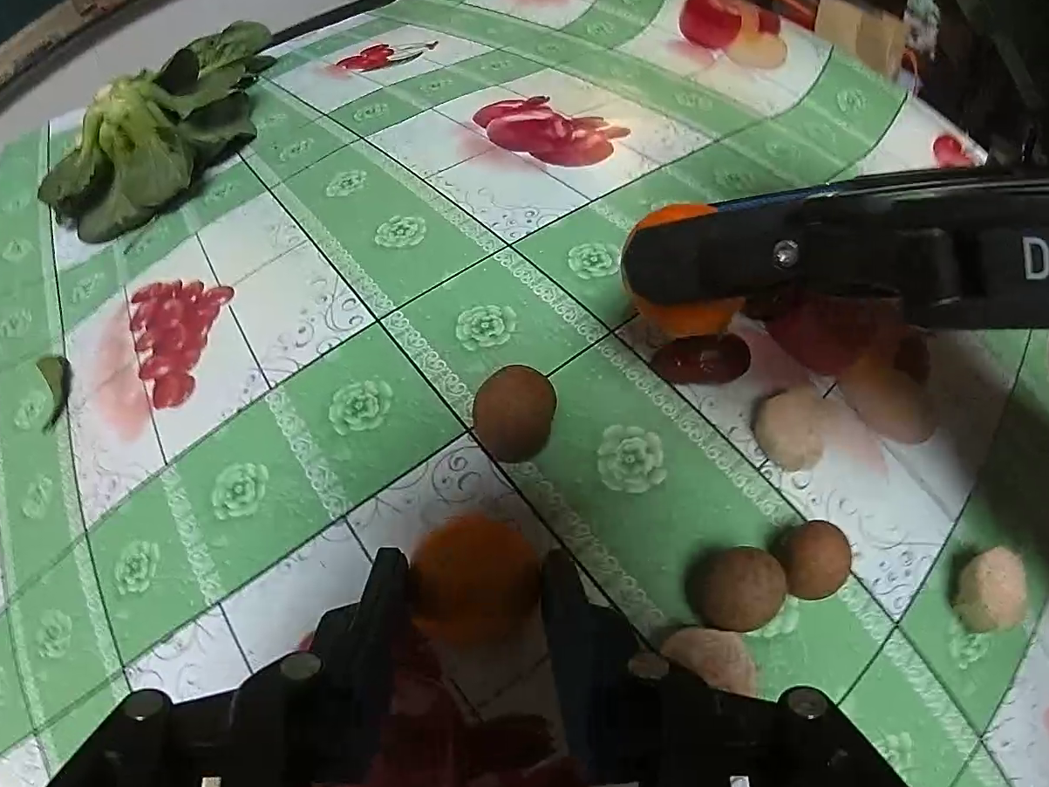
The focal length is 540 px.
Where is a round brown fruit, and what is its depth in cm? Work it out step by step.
Location: (516, 404)
Opposite edges: (501, 461), (524, 366)
Apparent size = sqrt((524 - 501)**2 + (461 - 366)**2) = 98 px
Real size ~ 2.6 cm
Distance from the camera = focal length * real size / apparent size = 540 * 2.6 / 98 = 14.3 cm
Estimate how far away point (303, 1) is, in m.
0.872
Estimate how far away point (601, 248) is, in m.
0.194
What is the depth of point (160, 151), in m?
0.245
